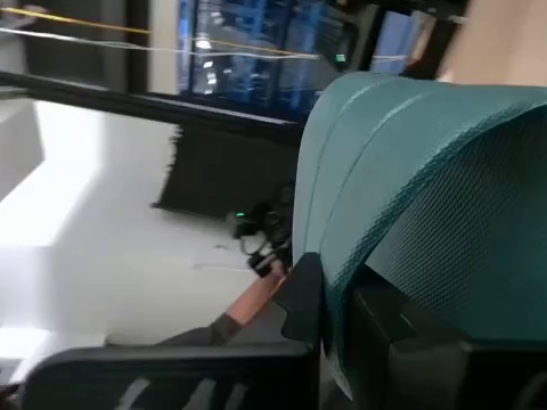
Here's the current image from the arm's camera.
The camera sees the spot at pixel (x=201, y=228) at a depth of three hundred forty-one centimetres.
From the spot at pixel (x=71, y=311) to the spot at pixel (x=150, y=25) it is two hundred seventy-three centimetres.
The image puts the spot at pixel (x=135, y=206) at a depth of three hundred forty-four centimetres.
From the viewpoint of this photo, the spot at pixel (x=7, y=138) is three hundred nineteen centimetres away.
